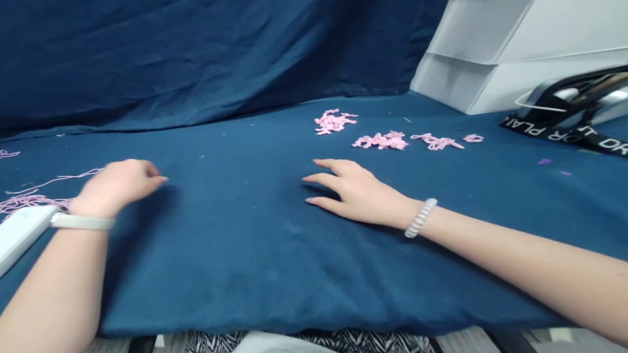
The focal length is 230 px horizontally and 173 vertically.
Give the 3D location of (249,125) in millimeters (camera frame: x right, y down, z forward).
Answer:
(-172, -185, 589)

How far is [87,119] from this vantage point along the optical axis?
532mm

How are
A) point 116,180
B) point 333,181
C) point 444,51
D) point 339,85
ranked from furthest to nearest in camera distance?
point 339,85
point 444,51
point 333,181
point 116,180

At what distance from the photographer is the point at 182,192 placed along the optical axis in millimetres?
346

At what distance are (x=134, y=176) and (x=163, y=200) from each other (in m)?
0.115

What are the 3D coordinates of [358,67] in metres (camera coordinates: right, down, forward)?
(0.106, -0.377, 0.645)

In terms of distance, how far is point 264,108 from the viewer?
25.43 inches

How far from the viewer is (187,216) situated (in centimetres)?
30.5

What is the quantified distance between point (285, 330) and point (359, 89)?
28.70 inches

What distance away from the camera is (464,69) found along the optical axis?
580mm

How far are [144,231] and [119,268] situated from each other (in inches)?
2.69

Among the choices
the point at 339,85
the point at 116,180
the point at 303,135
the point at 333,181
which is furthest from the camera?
the point at 339,85

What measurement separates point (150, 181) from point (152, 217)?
8.8cm

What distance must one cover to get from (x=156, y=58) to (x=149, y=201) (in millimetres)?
479

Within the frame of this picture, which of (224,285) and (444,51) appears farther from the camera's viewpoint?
(444,51)

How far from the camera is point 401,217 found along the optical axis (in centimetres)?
28.3

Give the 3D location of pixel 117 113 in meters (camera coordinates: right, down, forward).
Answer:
(-0.567, -0.249, 0.535)

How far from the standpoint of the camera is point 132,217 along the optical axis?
0.290 metres

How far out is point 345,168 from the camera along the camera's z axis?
333mm

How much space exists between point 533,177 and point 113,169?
0.566 m

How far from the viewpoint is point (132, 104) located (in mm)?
532
